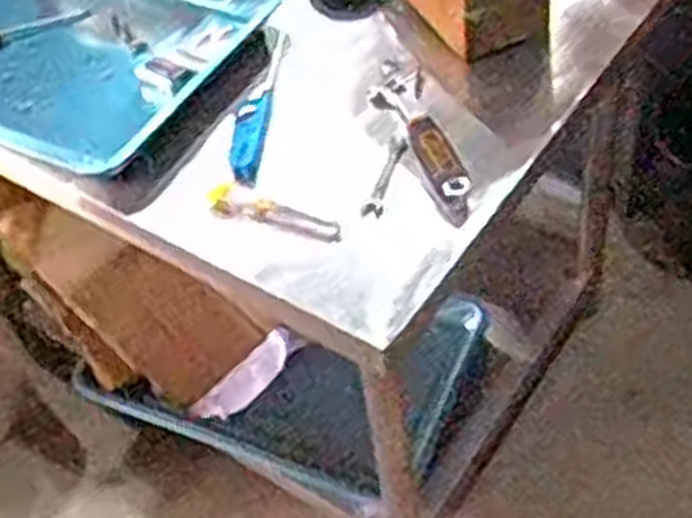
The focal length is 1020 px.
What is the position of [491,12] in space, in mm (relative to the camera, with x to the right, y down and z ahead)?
(172, -290, 1180)

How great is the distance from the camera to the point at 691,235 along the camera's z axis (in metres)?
1.829

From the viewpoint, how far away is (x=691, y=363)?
5.576 feet

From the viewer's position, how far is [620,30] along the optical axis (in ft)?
4.113

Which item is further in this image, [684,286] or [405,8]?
[684,286]

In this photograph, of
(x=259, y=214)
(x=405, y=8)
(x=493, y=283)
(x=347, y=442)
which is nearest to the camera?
(x=259, y=214)

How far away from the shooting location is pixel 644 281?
5.941 ft

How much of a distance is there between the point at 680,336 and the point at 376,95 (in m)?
0.816

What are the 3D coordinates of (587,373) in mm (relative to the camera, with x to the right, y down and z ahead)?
(415, 194, 1770)

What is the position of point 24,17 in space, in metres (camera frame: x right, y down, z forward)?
(-0.453, -0.340, 1.423)

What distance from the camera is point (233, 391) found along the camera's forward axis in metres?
1.606

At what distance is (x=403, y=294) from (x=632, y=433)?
32.86 inches

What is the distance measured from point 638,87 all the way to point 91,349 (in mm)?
1043

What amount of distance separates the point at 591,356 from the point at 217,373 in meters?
0.638

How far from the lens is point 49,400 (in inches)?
69.40

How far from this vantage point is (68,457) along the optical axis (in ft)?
5.723

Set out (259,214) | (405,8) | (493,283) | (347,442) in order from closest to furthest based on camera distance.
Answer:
1. (259,214)
2. (405,8)
3. (347,442)
4. (493,283)

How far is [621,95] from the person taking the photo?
1.780 meters

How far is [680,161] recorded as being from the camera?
1.786 meters

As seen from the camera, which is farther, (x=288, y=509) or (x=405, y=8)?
(x=288, y=509)

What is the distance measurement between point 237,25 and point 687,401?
96.9cm

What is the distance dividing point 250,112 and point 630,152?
2.722 feet

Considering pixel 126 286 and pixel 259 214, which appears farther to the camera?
pixel 126 286
